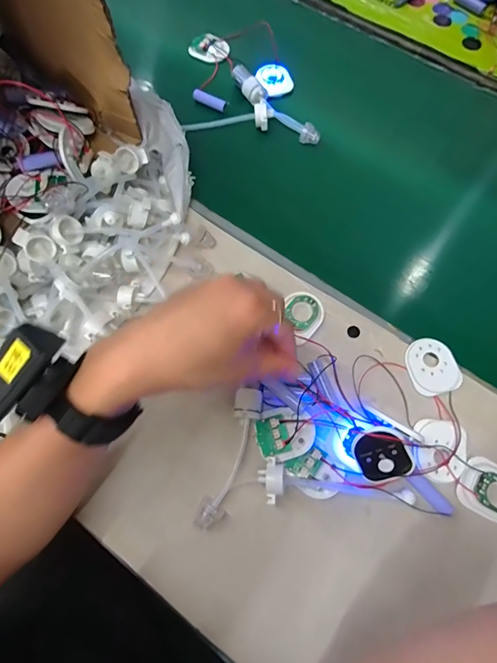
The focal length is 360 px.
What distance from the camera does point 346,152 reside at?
0.653 meters

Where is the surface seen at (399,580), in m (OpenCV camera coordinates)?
(0.135, 0.222, 0.321)

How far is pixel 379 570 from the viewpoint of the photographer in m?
0.323

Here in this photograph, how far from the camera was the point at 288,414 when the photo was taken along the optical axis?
35.7 centimetres

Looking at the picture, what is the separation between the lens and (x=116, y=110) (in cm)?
41.1

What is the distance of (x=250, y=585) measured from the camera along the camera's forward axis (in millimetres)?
323

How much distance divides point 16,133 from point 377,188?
578mm

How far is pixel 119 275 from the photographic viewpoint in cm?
38.9

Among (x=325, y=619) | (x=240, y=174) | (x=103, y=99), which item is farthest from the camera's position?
(x=240, y=174)

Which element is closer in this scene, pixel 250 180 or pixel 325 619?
pixel 325 619

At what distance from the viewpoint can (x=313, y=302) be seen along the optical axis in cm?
39.1

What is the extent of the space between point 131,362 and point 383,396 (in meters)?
0.259

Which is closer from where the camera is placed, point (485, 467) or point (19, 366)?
point (19, 366)

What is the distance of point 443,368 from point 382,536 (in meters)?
0.171

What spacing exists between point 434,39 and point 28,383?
716 millimetres

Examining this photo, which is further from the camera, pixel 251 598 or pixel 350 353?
pixel 350 353

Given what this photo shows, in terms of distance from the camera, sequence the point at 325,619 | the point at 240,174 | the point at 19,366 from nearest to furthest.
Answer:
1. the point at 19,366
2. the point at 325,619
3. the point at 240,174

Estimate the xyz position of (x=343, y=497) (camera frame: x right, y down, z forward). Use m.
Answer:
(0.090, 0.157, 0.340)

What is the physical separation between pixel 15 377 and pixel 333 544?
297 mm

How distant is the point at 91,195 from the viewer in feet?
1.217

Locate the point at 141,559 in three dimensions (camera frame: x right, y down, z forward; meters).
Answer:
(-0.097, 0.208, 0.328)

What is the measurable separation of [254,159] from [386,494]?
1.722 feet

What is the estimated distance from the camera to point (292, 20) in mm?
602
